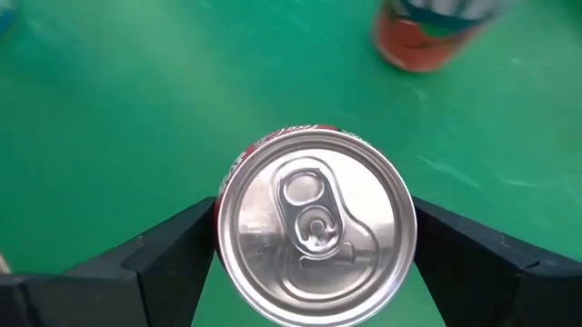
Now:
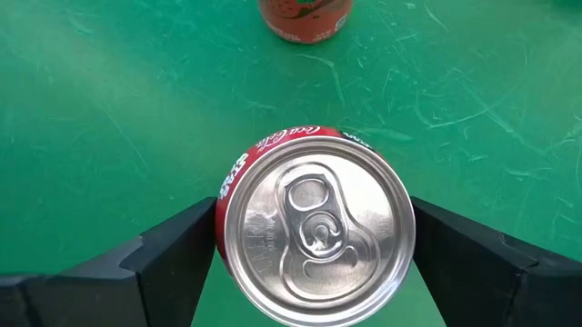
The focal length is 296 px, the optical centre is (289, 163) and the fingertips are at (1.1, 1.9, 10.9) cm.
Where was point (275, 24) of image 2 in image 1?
[387, 47]
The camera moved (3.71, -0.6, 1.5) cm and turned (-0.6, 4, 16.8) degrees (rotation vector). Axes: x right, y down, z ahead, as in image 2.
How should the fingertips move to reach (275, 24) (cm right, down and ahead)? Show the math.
Match in image 1: (387, 47)
Lens distortion: small
Corrected for the turn = (387, 47) rotated by (0.6, -4, -16.8) degrees = (328, 25)
Parallax in x = 328 - 275 = 53 px
Pixels from centre = 328 - 289 = 39 px
Depth = (focal length * move right - pixels from centre * move ahead) / parallax = (296 * 3.71 - 39 * 1.5) / 53 = (1098.16 - 58.5) / 53 = 1039.66 / 53 = 19.6 cm
Right of the camera = (x - centre x) * depth / focal length = (275 - 289) * 19.6 / 296 = -0.9 cm
Down from the camera = (y - centre y) * depth / focal length = (24 - 163) * 19.6 / 296 = -9.2 cm
From the fingertips = (right, down, depth) - fingertips = (-0.9, -9.2, 19.6) - (1.1, 1.9, 10.9) = (-2.0, -11.1, 8.7) cm
Between the fingers? no
